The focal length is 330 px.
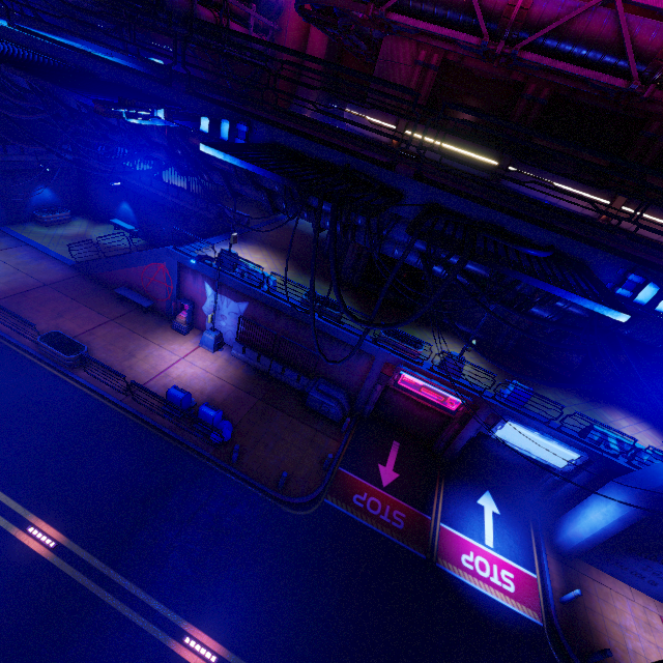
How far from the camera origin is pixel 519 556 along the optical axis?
48.3ft

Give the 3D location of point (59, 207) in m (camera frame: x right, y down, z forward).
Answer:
(-21.29, -9.69, 25.95)

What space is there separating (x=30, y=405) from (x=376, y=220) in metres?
16.4

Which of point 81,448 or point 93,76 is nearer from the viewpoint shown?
point 93,76

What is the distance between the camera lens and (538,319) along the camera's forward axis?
26.9 ft

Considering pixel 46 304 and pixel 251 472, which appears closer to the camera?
pixel 251 472

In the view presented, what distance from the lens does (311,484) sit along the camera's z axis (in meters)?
14.5

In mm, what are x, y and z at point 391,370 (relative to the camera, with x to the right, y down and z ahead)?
(2987, 1948, 16625)

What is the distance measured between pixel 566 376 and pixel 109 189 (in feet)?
113

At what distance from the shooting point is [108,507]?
39.0 ft

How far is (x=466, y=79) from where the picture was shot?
15.3 meters

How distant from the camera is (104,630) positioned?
9477 mm

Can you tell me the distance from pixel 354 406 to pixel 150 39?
32754mm

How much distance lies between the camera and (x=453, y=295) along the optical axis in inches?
788

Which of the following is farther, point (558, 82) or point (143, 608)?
point (558, 82)

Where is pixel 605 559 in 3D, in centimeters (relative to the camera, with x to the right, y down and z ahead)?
(1215, 1013, 1470)

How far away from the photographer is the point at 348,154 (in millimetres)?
6387

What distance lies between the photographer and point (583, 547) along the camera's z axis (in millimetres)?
14422

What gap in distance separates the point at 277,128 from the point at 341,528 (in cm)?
1403

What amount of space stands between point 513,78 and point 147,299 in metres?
22.1

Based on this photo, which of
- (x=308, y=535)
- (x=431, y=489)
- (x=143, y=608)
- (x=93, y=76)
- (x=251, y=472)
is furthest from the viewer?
(x=431, y=489)

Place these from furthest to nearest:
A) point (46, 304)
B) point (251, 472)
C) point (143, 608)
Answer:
point (46, 304) > point (251, 472) > point (143, 608)

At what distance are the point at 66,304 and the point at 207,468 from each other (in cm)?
1349
